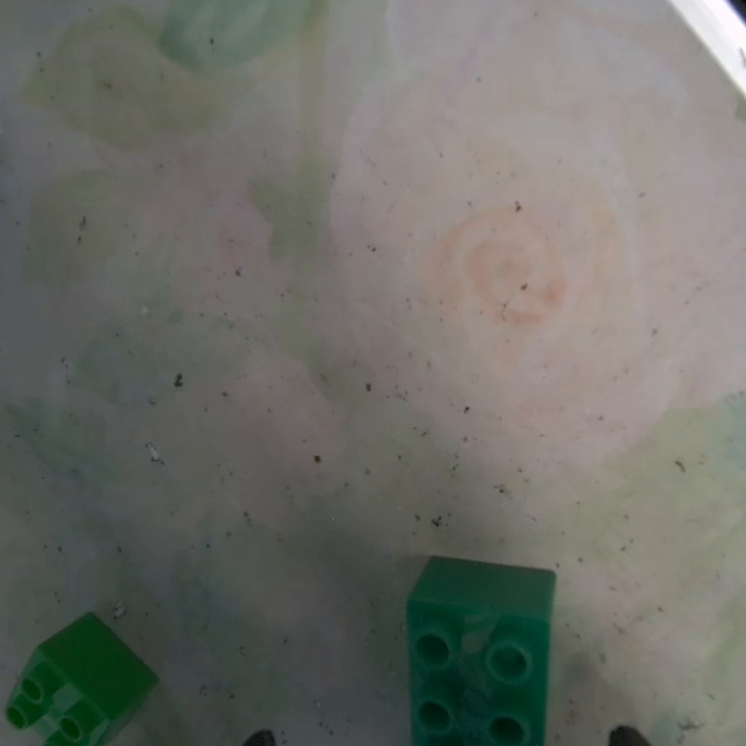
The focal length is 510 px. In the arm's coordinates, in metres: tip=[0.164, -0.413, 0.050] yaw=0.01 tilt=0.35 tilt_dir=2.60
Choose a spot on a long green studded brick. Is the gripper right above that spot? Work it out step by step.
Long green studded brick: at (475, 708)
Going straight down, the gripper lands at: (458, 694)
Offset right in the image ~ 0.003 m
Offset up in the image ~ -0.003 m
Image right, in the arm's axes = (cos(yaw), sin(yaw)) = (cos(0.01), sin(0.01)) = (1.000, 0.010)
Image up, in the arm's axes = (-sin(yaw), cos(yaw)) = (-0.010, 1.000)
Move = offset right * image right + offset up * image up = 0.003 * (1.000, 0.010) + (-0.003) * (-0.010, 1.000) = (0.003, -0.003) m
New position = tip + move = (0.164, -0.413) + (0.003, -0.003) = (0.167, -0.416) m
Length of the move = sqrt(0.003**2 + (-0.003)**2) = 0.004 m
Lined up (within 0.02 m)? 0.004 < 0.02, so yes
